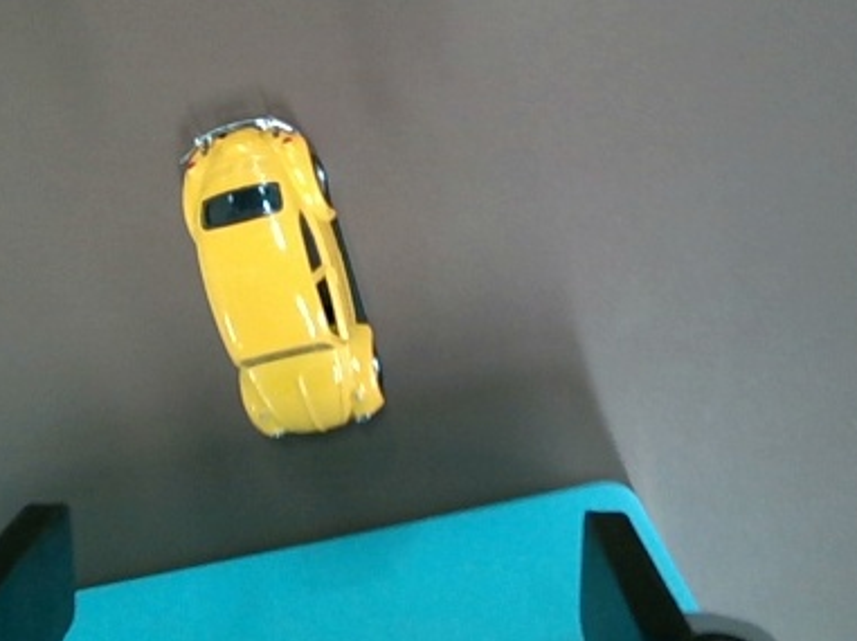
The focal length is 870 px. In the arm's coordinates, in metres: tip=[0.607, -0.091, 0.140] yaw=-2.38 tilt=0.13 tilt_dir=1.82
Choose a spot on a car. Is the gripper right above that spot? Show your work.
Car: pixel (280, 309)
Where the gripper would land: (382, 292)
Offset right in the image ≈ -0.030 m
Offset up in the image ≈ 0.005 m
Image right, in the arm's axes = (cos(yaw), sin(yaw)) = (cos(-2.38), sin(-2.38)) = (-0.724, -0.690)
Image up, in the arm's axes = (-sin(yaw), cos(yaw)) = (0.690, -0.724)
Move = offset right × image right + offset up × image up = -0.030 × (-0.724, -0.690) + 0.005 × (0.690, -0.724) = (0.025, 0.017) m
Target = tip + move = (0.607, -0.091) + (0.025, 0.017) = (0.632, -0.074) m
Distance to move = √(0.025² + 0.017²) = 0.030 m
Lined up (within 0.02 m)? 0.030 ≥ 0.02, so no
